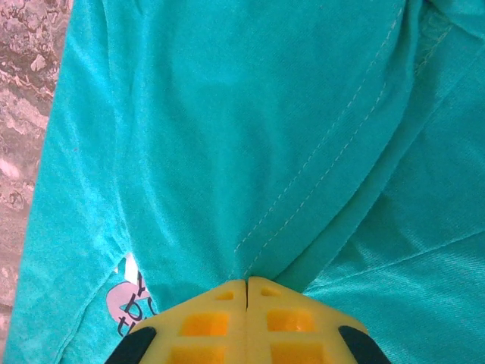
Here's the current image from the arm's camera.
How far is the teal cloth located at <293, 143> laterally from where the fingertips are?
1.7 cm to the right or so.
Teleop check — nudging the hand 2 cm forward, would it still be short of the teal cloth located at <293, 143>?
Yes.
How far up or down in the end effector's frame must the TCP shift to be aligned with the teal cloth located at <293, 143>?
Move the gripper 4.0 cm up.
